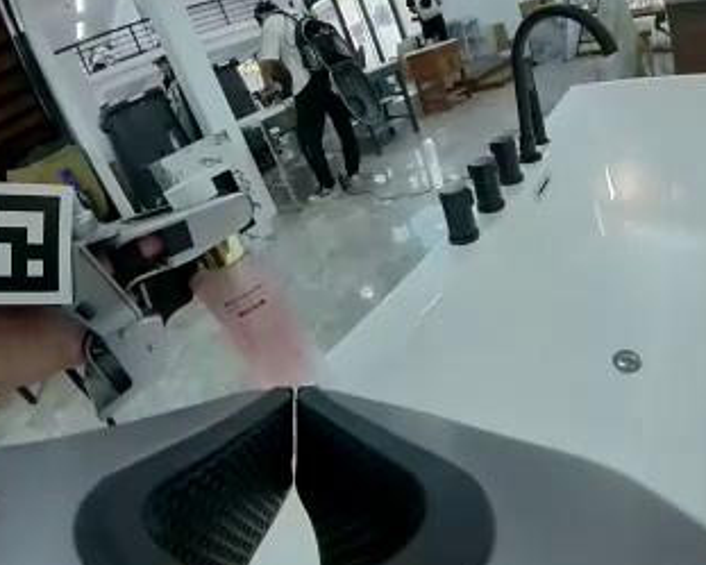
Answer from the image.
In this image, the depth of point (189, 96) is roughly 2.047 meters.
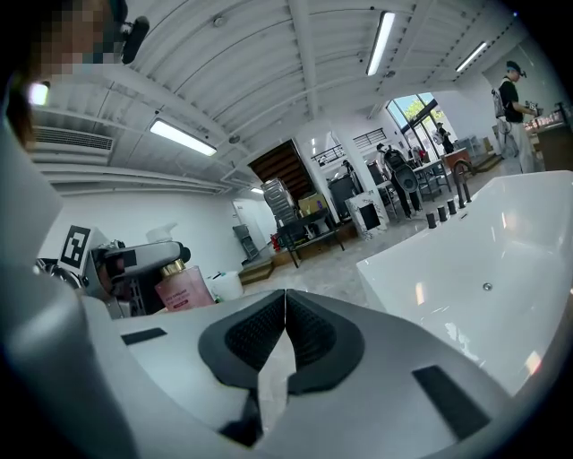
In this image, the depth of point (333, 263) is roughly 2.032 meters.
